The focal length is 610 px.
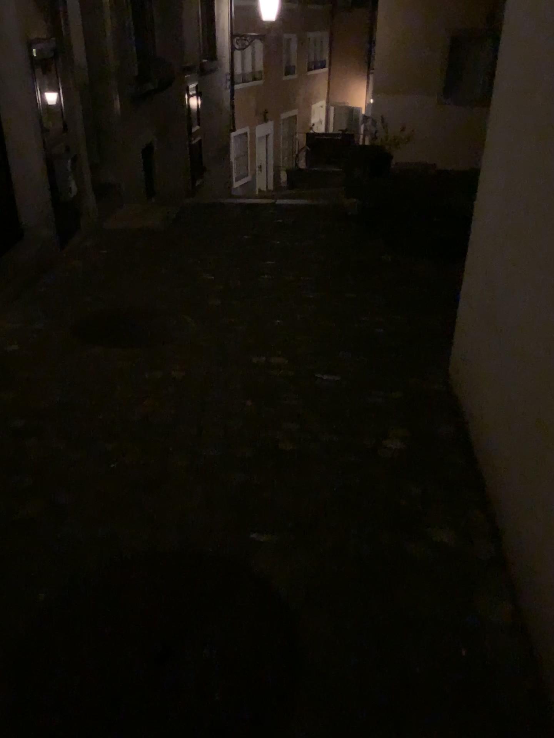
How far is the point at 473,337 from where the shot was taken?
241 centimetres

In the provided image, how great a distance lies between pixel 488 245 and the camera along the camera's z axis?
224 cm

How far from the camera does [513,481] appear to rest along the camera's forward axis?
178 cm

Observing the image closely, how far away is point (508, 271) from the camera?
6.47 feet

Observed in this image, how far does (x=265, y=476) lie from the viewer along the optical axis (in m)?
2.24

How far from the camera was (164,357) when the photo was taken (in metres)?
3.17

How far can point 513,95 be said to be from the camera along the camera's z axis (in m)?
1.98

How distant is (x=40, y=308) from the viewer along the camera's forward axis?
12.4 ft

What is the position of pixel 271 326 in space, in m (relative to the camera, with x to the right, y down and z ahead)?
(-0.03, -0.21, 3.67)

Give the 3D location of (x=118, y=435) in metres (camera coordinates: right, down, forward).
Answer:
(-0.63, 0.30, 2.45)

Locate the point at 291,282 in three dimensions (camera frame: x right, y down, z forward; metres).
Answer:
(0.12, -0.59, 4.55)

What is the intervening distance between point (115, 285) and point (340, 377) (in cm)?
206

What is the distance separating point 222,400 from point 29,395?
86cm

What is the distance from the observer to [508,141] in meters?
2.03
